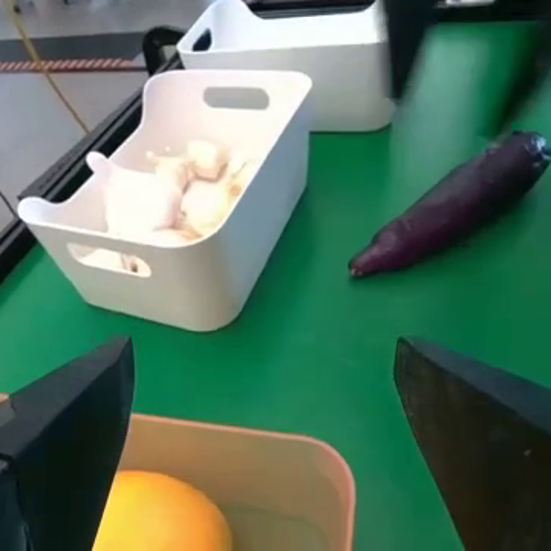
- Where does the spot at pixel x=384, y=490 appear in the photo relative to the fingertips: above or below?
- Below.
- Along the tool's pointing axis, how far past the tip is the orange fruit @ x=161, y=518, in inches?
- 2 inches.
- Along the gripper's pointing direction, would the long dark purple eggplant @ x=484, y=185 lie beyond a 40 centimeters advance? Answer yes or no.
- No.
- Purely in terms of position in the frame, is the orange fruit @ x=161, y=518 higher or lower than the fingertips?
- Lower.
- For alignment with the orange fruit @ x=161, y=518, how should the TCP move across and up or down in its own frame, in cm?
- Left: 3 centimeters / down: 10 centimeters.
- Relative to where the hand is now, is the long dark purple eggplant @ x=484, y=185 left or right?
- Right.
